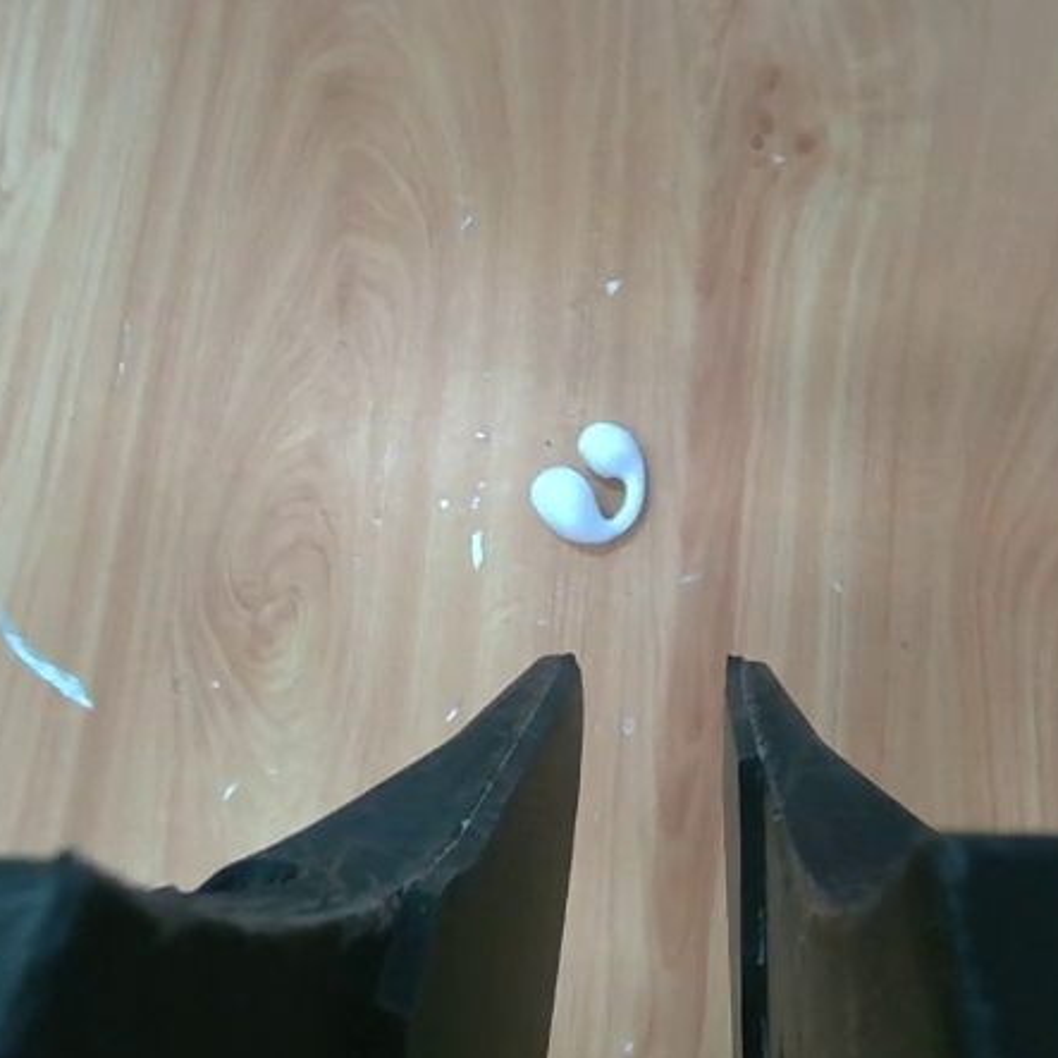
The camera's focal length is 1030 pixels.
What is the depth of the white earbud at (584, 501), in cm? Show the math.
True span ~ 2.7 cm
Endpoints: (555, 530), (638, 448)
Apparent span = sqrt((638 - 555)**2 + (530 - 448)**2) = 117 px
Depth = focal length * true span / apparent span = 1030 * 2.7 / 117 = 23.8 cm
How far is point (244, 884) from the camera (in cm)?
7.2
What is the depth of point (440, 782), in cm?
9.7
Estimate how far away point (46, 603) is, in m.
0.242
